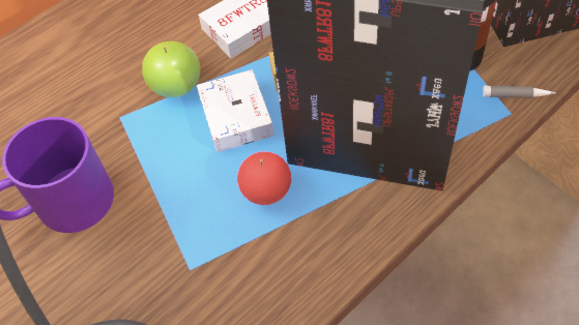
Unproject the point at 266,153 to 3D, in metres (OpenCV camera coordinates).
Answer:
(-0.025, -0.010, 0.803)

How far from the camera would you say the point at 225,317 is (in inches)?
29.98

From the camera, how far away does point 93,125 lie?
2.961 ft

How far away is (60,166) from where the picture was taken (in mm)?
856

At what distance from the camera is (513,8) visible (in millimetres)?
868

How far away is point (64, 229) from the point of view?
32.23 inches

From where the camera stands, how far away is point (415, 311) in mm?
1602

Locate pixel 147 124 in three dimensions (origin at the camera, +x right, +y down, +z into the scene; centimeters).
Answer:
(-17.3, -4.7, 89.7)

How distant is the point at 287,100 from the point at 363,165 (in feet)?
0.42

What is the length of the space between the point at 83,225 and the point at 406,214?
35.8cm

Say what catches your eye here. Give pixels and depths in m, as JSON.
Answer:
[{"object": "marker", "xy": [514, 91], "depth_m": 0.871}, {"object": "mug", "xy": [49, 163], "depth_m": 0.841}, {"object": "box", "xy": [235, 111], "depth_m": 0.863}]

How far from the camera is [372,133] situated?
2.477ft

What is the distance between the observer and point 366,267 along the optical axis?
779mm
